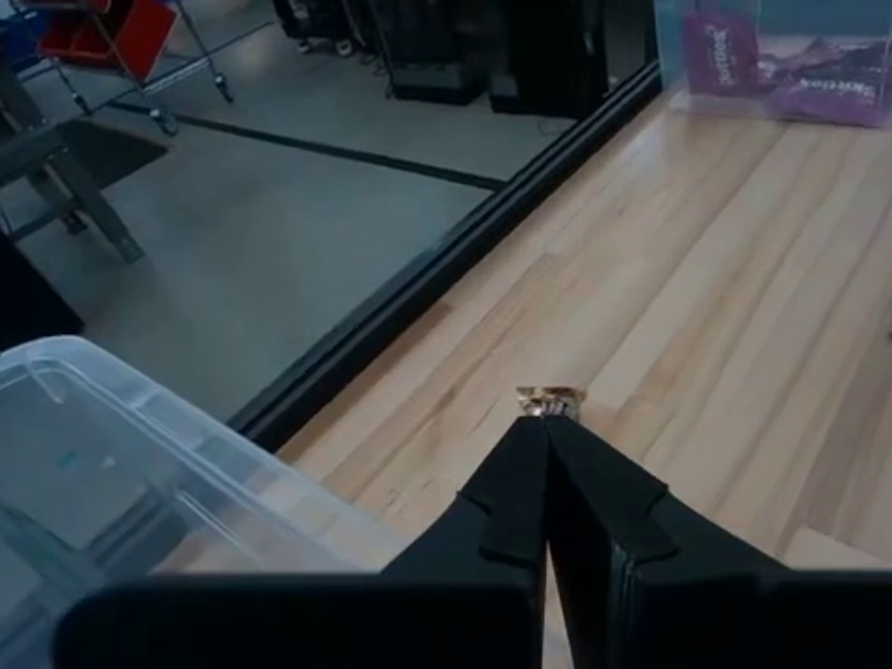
the bin at <71, 485> left/right of gripper: Left.
Wrist camera up/down from the gripper's centerline toward the bin at <71, 485>: Down.
